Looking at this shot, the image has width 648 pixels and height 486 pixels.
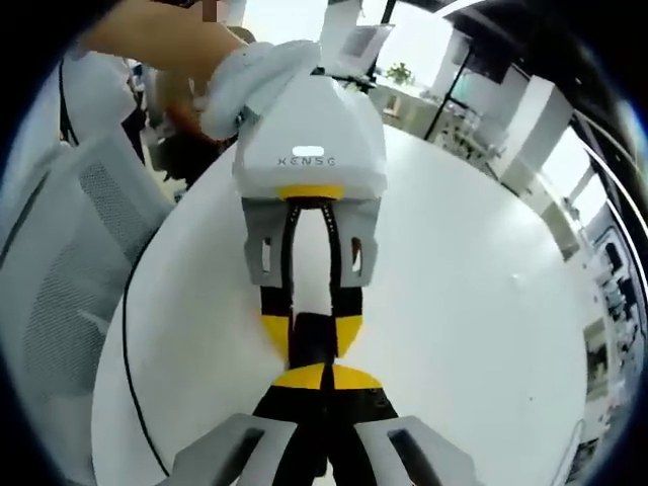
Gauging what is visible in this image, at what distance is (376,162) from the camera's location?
0.069 metres

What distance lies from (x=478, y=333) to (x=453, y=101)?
5.675ft

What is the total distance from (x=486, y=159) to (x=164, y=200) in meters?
3.134

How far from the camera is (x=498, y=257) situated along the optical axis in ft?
1.041

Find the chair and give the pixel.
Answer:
[72,253]

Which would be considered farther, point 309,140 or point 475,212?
point 475,212

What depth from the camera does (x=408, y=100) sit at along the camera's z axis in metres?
1.377

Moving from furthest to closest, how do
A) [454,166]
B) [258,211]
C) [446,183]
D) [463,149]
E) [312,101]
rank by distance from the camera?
[463,149] → [454,166] → [446,183] → [258,211] → [312,101]

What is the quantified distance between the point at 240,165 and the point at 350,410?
9.5 cm

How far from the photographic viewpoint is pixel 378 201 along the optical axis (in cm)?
13.4

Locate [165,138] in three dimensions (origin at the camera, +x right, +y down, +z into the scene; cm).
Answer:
(-68.2, -51.5, 60.9)

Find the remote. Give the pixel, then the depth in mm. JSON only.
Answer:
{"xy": [310, 342], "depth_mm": 171}

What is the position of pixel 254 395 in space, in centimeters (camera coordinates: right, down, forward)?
(-6.2, 11.9, 15.1)

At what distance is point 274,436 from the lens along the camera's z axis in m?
0.044

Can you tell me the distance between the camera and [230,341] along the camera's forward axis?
172 mm

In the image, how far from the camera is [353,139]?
6.4 cm

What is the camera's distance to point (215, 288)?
19.5 centimetres

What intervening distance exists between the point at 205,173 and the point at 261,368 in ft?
0.963

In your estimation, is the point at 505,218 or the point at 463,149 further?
the point at 463,149
